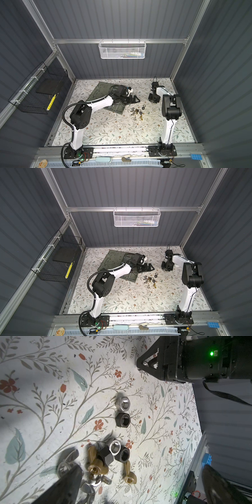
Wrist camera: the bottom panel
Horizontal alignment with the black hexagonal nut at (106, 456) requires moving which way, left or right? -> left
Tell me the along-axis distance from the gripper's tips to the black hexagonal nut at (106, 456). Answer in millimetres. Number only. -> 61
